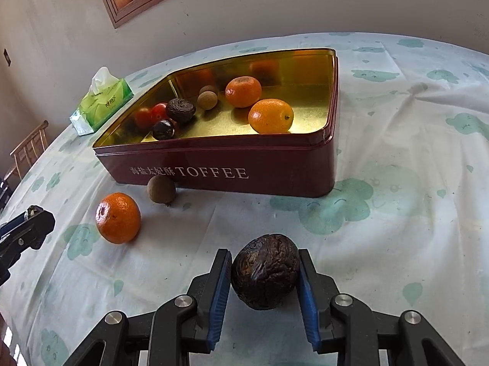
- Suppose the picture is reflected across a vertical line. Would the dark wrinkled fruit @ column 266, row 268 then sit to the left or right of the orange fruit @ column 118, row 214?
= left
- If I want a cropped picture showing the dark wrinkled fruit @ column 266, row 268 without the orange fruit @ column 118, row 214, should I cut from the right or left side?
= left
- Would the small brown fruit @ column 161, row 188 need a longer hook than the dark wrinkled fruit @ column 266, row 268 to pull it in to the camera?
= yes
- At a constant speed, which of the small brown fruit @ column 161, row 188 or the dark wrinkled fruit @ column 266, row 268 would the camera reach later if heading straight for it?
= the small brown fruit
